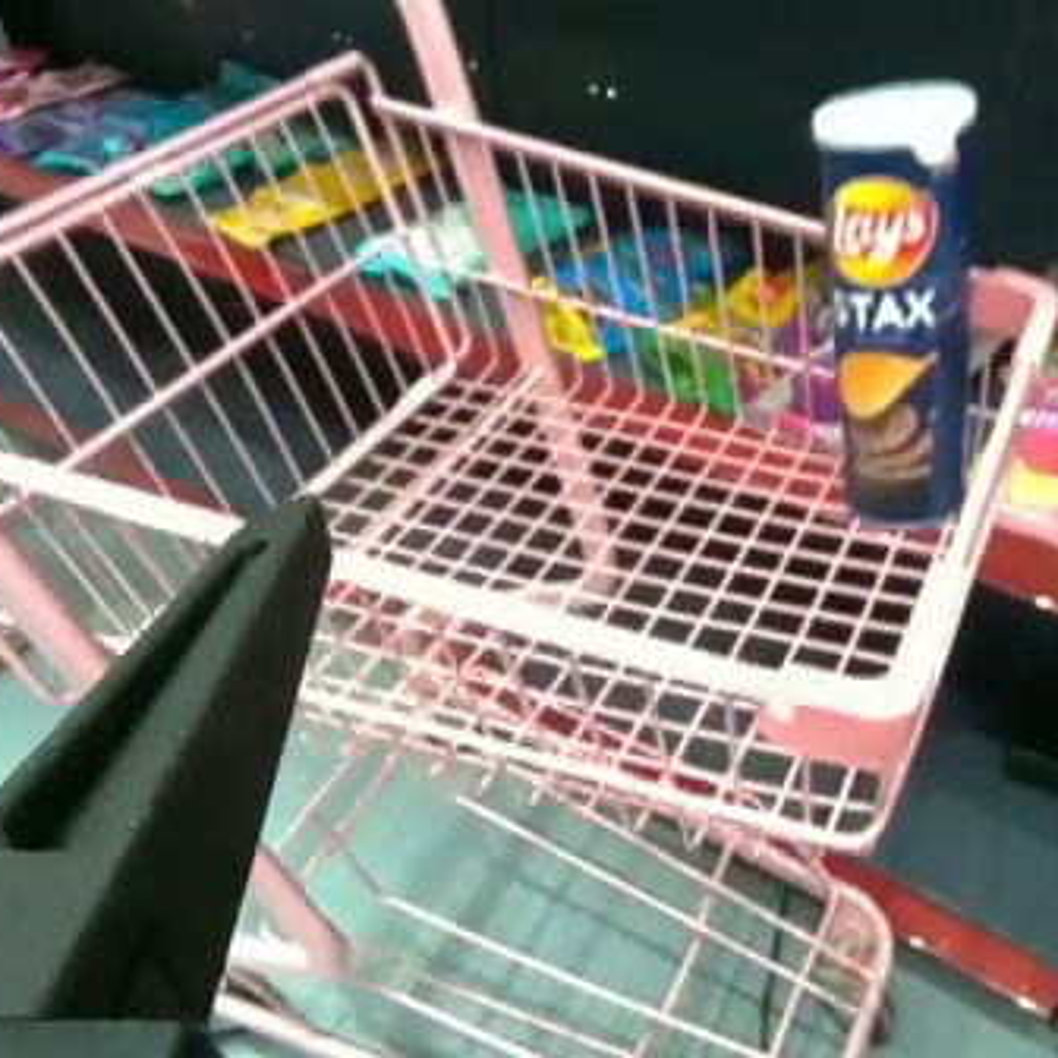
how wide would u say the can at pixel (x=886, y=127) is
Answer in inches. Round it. 2 in
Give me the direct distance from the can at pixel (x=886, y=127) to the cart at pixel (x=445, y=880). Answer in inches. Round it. 33 in
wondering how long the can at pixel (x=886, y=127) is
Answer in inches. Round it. 8 in
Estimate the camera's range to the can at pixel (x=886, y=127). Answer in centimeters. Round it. 42 cm
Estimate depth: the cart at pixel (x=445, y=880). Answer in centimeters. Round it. 104 cm
